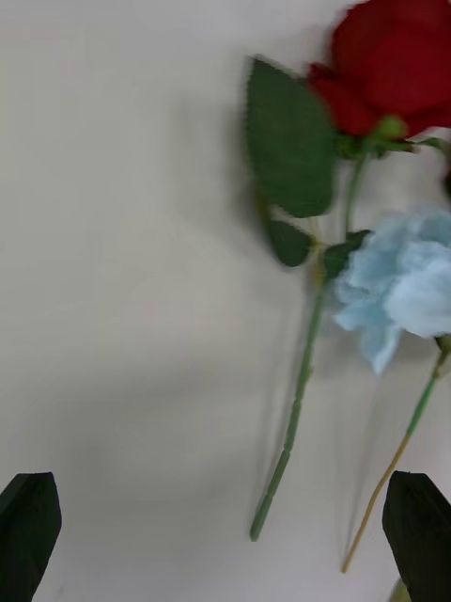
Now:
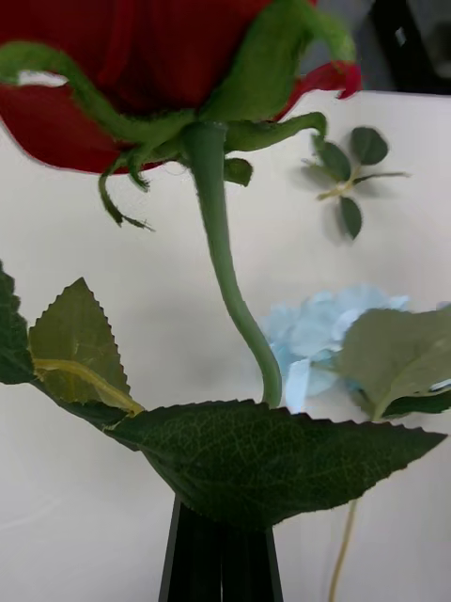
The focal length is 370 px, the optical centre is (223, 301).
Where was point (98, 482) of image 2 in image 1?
[117, 306]
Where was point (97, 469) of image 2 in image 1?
[118, 291]
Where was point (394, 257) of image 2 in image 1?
out of view
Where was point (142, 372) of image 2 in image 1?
[195, 188]
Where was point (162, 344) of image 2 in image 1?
[226, 162]
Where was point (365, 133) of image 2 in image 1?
out of view
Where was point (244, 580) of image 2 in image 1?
moved
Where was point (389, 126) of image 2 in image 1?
out of view
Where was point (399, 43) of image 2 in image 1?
out of view
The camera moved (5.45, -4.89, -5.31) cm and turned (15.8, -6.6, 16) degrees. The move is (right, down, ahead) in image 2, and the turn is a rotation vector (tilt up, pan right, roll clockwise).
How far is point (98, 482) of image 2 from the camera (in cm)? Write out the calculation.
Match in image 1: (117, 306)
Lens distortion: small
Without the rotation = (117, 306) rotated by (-15.8, 6.6, -16) degrees = (177, 433)
Disparity in x = 177 - 98 = 79 px
Pixels from centre = 177 - 223 = -46 px
Depth = (focal length * move right - pixels from centre * move ahead) / disparity = (370 * 5.45 - (-46) * (-5.31)) / 79 = (2016.5 - 244.26) / 79 = 1772.24 / 79 = 22.4 cm
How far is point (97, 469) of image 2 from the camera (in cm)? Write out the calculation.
Match in image 1: (118, 291)
Lens distortion: small
Without the rotation = (118, 291) rotated by (-15.8, 6.6, -16) degrees = (175, 417)
Disparity in x = 175 - 97 = 78 px
Pixels from centre = 175 - 223 = -48 px
Depth = (focal length * move right - pixels from centre * move ahead) / disparity = (370 * 5.45 - (-48) * (-5.31)) / 78 = (2016.5 - 254.88) / 78 = 1761.62 / 78 = 22.6 cm
